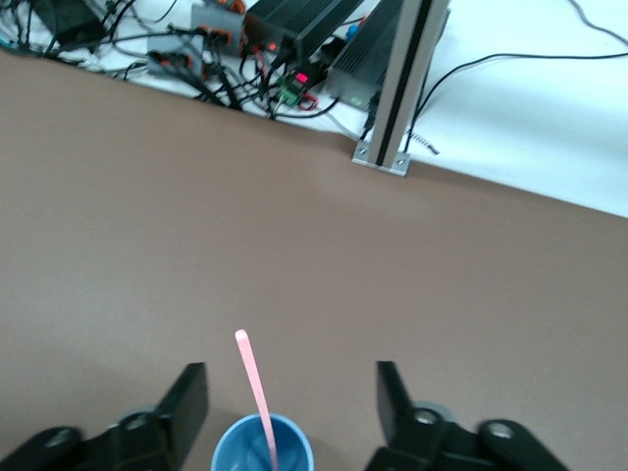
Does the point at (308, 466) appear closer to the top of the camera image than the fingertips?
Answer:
no
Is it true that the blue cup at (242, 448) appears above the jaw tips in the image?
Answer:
no
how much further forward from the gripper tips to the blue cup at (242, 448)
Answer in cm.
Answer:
15 centimeters
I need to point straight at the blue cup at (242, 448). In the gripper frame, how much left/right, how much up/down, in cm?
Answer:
left: 5 centimeters, down: 15 centimeters
